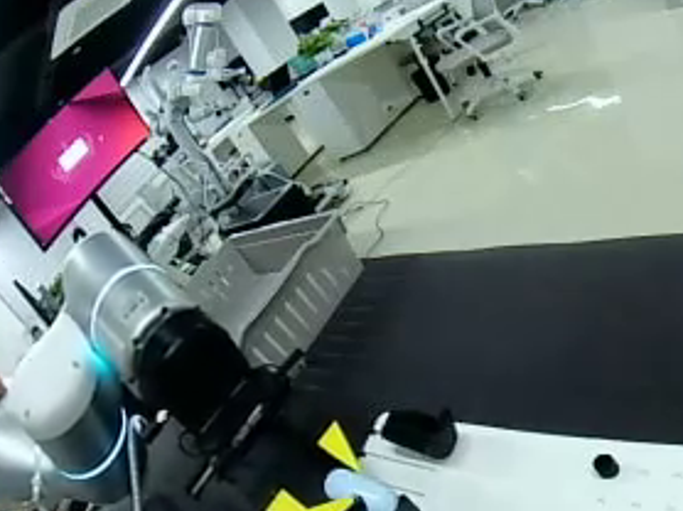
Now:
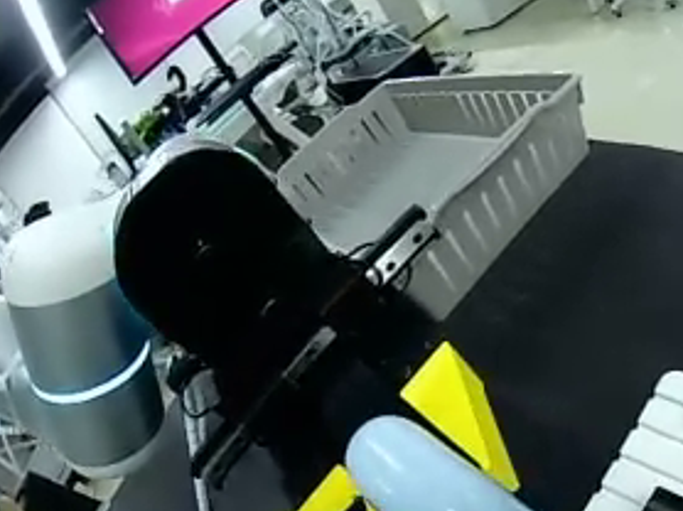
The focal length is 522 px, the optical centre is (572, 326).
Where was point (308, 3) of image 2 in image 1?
[191, 153]
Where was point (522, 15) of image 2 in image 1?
[390, 134]
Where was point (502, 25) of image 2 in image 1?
[373, 147]
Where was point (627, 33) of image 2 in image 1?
[489, 132]
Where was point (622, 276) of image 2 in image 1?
[367, 357]
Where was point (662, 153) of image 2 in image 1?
[407, 258]
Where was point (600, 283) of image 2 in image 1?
[355, 366]
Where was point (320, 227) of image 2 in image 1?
hidden
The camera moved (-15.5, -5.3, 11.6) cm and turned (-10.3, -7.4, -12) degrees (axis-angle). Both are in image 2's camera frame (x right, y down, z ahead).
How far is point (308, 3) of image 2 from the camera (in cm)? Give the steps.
Same point in image 1: (191, 153)
Lens distortion: too large to triangulate
Depth ~ 199.6 cm
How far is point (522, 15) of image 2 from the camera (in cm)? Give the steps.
Same point in image 1: (390, 134)
Lens distortion: too large to triangulate
Depth ~ 322.0 cm
